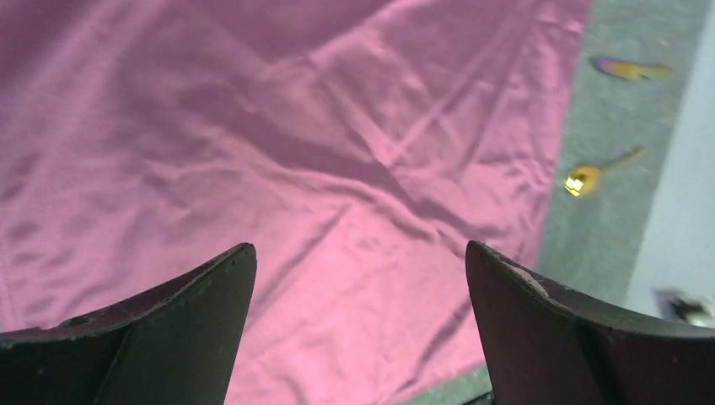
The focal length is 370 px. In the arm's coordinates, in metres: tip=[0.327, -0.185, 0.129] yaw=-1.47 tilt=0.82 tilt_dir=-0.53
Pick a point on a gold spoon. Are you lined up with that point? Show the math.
Gold spoon: at (590, 175)
Spot straight below the gripper: (265, 195)
Offset right in the picture ≈ 0.428 m
Offset up in the picture ≈ -0.027 m (measured parallel to the ground, though from here the point appears above the landing spot)
Picture right, in the arm's axes = (cos(yaw), sin(yaw)) = (cos(-1.47), sin(-1.47)) = (0.101, -0.995)
Picture up, in the arm's axes = (-sin(yaw), cos(yaw)) = (0.995, 0.101)
Move = offset right · picture right + offset up · picture up = 0.428 · (0.101, -0.995) + (-0.027) · (0.995, 0.101) = (0.016, -0.429) m
Target = tip + move = (0.327, -0.185) + (0.016, -0.429) = (0.343, -0.614) m
Length of the move = √(0.016² + (-0.429)²) = 0.429 m
Lined up (within 0.02 m)? 0.429 ≥ 0.02, so no
